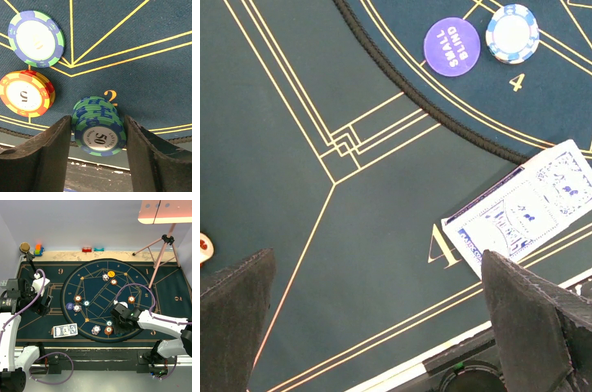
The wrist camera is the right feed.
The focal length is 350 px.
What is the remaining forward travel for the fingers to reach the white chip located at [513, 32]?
8.0in.
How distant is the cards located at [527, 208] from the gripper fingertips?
7.7in.
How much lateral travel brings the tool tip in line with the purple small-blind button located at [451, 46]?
Right: 2.1in.
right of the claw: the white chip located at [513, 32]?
Yes.
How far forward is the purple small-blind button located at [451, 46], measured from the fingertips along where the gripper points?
8.3in.
